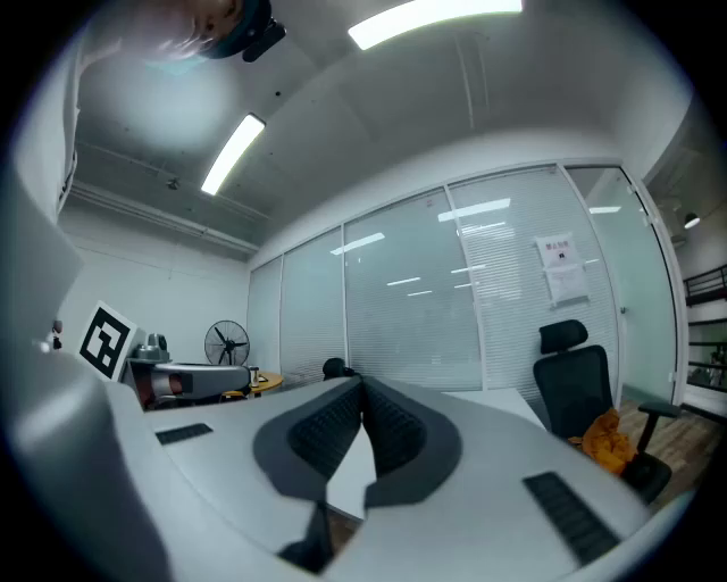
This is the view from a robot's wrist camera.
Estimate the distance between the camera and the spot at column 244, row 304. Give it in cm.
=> 264 centimetres
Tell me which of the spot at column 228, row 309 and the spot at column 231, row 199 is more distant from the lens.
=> the spot at column 228, row 309
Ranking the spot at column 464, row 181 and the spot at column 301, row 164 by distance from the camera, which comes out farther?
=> the spot at column 301, row 164
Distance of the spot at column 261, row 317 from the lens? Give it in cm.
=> 230 centimetres
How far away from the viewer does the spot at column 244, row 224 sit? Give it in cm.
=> 282 centimetres
